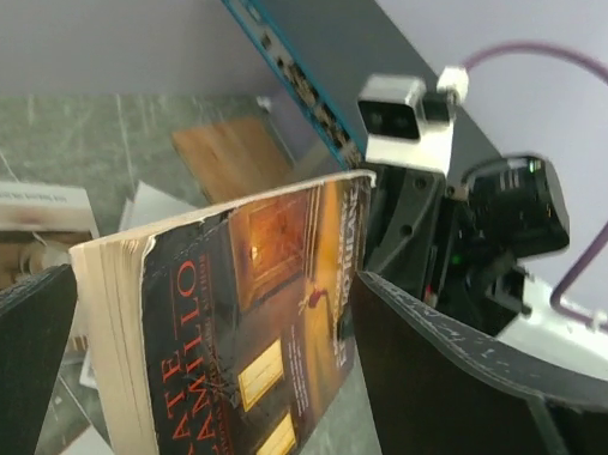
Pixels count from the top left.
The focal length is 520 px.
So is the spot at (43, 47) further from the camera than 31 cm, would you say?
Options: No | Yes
Yes
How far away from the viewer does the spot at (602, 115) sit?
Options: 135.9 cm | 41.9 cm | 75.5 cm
75.5 cm
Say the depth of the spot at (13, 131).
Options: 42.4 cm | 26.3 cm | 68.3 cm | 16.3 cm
68.3 cm
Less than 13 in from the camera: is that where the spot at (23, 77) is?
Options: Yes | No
No
